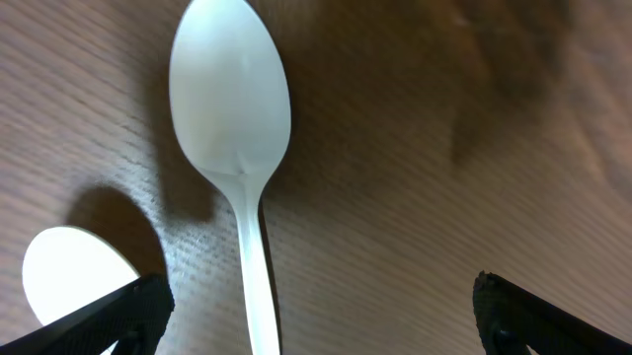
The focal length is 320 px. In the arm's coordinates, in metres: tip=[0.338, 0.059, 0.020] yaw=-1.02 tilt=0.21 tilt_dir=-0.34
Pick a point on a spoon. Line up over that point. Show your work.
Spoon: pixel (229, 97)
Spot straight below the gripper: (304, 237)
Gap right in the picture ≈ -0.024 m
Gap up in the picture ≈ 0.054 m
Picture right, in the arm's axes = (cos(yaw), sin(yaw)) = (cos(-1.02), sin(-1.02)) = (0.523, -0.852)
Picture up, in the arm's axes = (-sin(yaw), cos(yaw)) = (0.852, 0.523)
Move = gap right * picture right + gap up * picture up = -0.024 * (0.523, -0.852) + 0.054 * (0.852, 0.523) = (0.033, 0.049) m
New position = tip + move = (0.338, 0.059) + (0.033, 0.049) = (0.371, 0.108) m
Length of the move = sqrt(0.033^2 + 0.049^2) = 0.059 m
Lined up before the move (within 0.02 m)? 0.059 >= 0.02, so no
